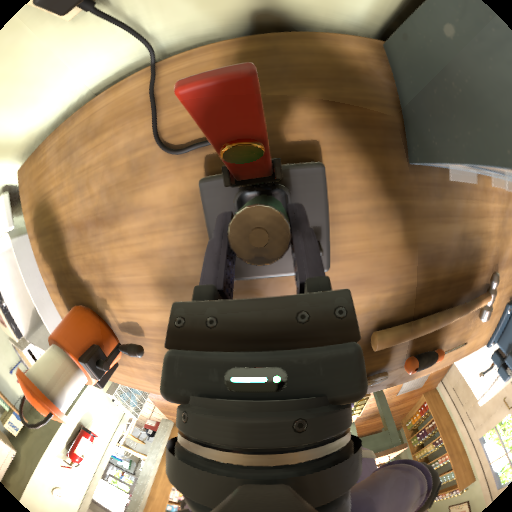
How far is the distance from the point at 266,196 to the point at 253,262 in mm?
55

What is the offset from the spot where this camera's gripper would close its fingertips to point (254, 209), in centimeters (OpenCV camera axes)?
(-0.4, 0.2, -2.9)

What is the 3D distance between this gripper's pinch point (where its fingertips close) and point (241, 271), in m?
0.091

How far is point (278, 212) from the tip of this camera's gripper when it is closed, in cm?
3.0

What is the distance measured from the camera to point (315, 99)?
0.160m

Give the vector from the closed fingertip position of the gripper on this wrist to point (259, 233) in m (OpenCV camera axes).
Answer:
(-0.002, 0.014, -0.027)

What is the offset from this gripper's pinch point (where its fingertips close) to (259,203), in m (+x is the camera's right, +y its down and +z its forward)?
(-0.002, -0.001, -0.029)

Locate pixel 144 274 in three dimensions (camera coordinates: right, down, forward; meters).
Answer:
(-0.152, 0.025, 0.252)

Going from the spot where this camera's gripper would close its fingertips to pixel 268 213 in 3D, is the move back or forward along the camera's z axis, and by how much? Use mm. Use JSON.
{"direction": "back", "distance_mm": 29}

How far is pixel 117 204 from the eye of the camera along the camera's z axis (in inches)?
8.58

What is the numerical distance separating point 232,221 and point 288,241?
1.19 inches

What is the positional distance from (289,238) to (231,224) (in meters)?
0.030

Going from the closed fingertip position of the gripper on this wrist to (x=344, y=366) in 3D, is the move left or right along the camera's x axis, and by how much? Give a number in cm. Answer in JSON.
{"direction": "right", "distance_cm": 2.3}

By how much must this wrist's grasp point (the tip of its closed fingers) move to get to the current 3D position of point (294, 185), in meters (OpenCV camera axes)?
(0.031, -0.038, 0.045)

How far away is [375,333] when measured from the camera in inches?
9.66

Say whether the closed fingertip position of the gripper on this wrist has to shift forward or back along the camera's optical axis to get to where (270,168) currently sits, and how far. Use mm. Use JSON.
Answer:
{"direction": "back", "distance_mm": 29}

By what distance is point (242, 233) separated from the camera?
0.342 ft

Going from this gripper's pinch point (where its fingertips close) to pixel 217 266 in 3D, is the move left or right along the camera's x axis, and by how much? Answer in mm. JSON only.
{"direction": "left", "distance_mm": 22}

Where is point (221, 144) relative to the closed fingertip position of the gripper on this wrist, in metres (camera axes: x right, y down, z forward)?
(-0.016, -0.018, -0.059)

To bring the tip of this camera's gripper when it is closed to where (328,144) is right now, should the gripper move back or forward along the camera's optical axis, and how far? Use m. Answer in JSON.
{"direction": "forward", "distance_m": 0.050}
